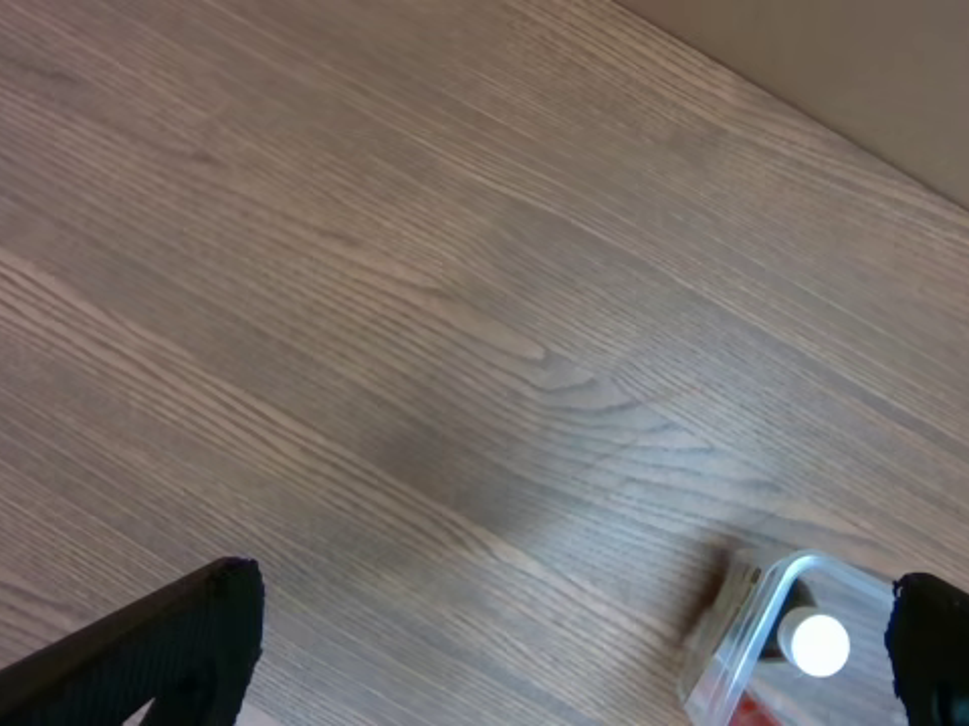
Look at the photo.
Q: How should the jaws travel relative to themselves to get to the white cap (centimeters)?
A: 11.7 cm to the right, 19.1 cm down, 16.2 cm forward
